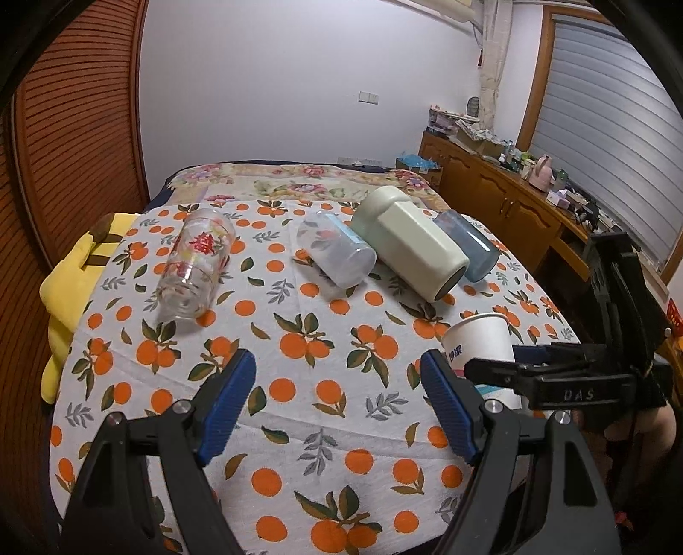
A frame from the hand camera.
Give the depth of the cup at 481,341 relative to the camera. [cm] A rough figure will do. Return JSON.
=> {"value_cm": 19}
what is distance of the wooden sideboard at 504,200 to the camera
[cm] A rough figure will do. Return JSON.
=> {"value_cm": 136}
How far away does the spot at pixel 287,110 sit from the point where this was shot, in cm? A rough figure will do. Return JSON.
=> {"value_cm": 172}
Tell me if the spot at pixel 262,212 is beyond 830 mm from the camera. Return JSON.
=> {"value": false}
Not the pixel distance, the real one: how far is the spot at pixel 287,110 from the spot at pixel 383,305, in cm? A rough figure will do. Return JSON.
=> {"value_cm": 205}
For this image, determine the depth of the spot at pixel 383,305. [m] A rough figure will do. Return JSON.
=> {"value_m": 0.28}
